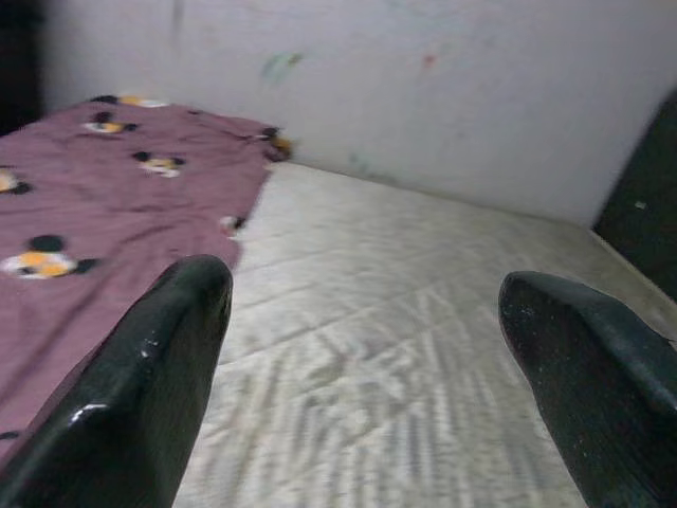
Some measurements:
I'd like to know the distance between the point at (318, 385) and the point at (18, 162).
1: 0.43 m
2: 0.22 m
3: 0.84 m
3: 0.84 m
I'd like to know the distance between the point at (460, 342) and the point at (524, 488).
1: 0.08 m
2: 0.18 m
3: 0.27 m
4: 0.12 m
3: 0.27 m
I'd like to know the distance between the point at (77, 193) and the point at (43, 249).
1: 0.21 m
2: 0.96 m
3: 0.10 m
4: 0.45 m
1: 0.21 m
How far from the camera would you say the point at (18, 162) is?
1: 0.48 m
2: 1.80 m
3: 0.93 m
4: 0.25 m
3: 0.93 m
